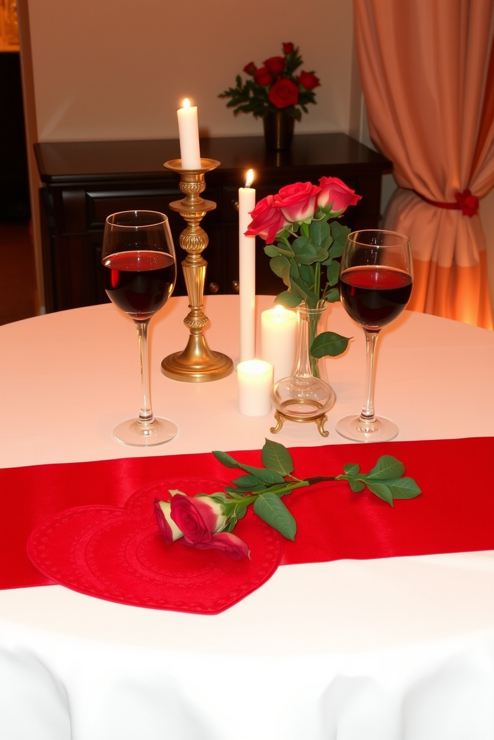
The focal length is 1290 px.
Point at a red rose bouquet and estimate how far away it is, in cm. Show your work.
Location: (307, 247)
Opposite edges: (300, 183), (316, 371)
Size in pixels = sqrt((316 - 300)^2 + (371 - 183)^2) = 189 px
True size ≈ 18.0 cm
Distance from the camera = focal length * true size / size in pixels = 1290 * 18.0 / 189 = 122.9 cm
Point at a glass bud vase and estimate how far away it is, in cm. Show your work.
Location: (305, 379)
Opposite edges: (299, 420), (312, 309)
Size in pixels = sqrt((312 - 299)^2 + (420 - 309)^2) = 112 px
True size ≈ 11.1 cm
Distance from the camera = focal length * true size / size in pixels = 1290 * 11.1 / 112 = 127.8 cm
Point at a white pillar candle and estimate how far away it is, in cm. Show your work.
Location: (247, 271)
Opposite edges: (247, 172), (247, 359)
Size in pixels = 359 - 172 = 187 px
True size ≈ 19.6 cm
Distance from the camera = focal length * true size / size in pixels = 1290 * 19.6 / 187 = 135.2 cm
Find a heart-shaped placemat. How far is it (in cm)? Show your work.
Location: (147, 558)
Opposite edges: (27, 544), (276, 567)
Size in pixels = sqrt((276 - 27)^2 + (567 - 544)^2) = 250 px
True size ≈ 20.4 cm
Distance from the camera = focal length * true size / size in pixels = 1290 * 20.4 / 250 = 105.3 cm
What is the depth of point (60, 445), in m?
1.228
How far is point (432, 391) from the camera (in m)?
1.349
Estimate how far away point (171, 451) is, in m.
1.219
